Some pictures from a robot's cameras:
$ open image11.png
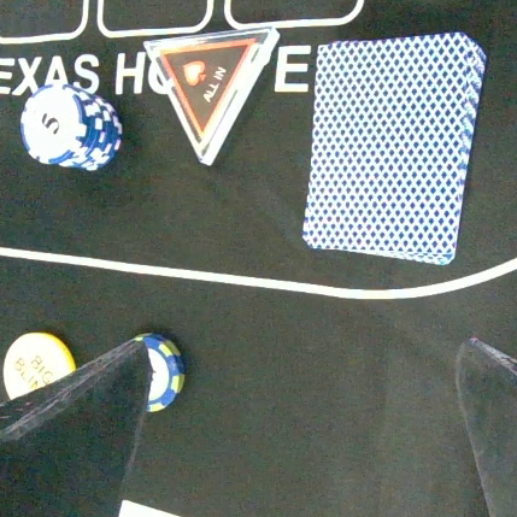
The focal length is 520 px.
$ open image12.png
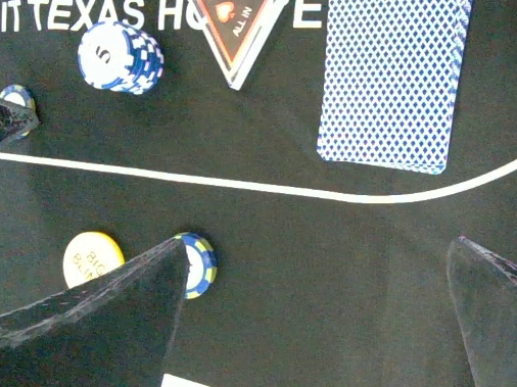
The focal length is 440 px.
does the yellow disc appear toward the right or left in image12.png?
left

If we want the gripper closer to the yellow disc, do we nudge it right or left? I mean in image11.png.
left

